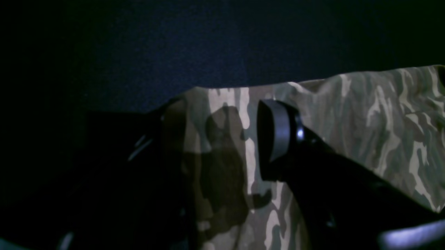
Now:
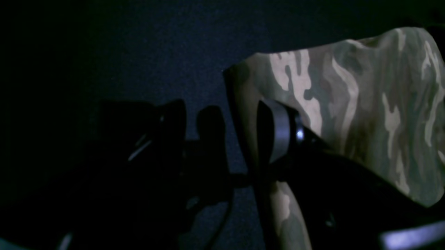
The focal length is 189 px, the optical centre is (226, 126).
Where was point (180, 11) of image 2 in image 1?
[156, 35]
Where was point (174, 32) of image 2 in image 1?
[147, 54]
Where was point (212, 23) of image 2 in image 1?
[187, 48]
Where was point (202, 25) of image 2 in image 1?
[177, 50]
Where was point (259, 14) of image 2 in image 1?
[234, 42]
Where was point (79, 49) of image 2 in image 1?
[46, 66]
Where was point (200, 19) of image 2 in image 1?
[175, 44]
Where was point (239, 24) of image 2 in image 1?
[213, 50]
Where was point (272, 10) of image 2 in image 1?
[246, 39]
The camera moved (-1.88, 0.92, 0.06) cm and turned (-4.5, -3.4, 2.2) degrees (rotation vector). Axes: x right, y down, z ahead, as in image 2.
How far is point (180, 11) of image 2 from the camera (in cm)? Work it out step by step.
Same point in image 1: (156, 35)
Lens distortion: small
Without the rotation = (156, 35) rotated by (4.5, 3.4, -2.2) degrees = (162, 21)
Parallax in x = 162 - 180 = -18 px
Pixels from centre = 162 - 226 = -64 px
Depth = (focal length * move right - pixels from centre * move ahead) / parallax = (189 * (-1.88) - (-64) * 0.06) / (-18) = (-355.32 - (-3.84)) / (-18) = -351.48 / (-18) = 19.5 cm
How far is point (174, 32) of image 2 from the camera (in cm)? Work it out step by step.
Same point in image 1: (147, 54)
Lens distortion: small
Without the rotation = (147, 54) rotated by (4.5, 3.4, -2.2) degrees = (155, 41)
Parallax in x = 155 - 174 = -19 px
Pixels from centre = 155 - 226 = -71 px
Depth = (focal length * move right - pixels from centre * move ahead) / parallax = (189 * (-1.88) - (-71) * 0.06) / (-19) = (-355.32 - (-4.26)) / (-19) = -351.06 / (-19) = 18.5 cm
